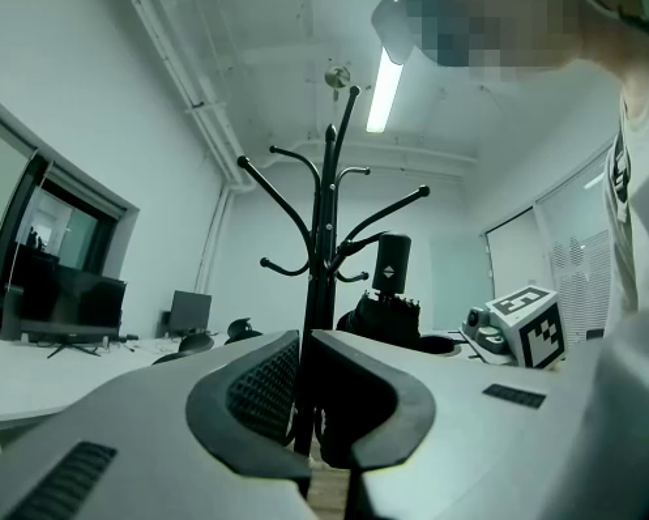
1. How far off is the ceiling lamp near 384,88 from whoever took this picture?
1.28m
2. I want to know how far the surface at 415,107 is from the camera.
2.10m
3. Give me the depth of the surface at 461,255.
2.80m
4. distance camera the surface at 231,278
2.59m
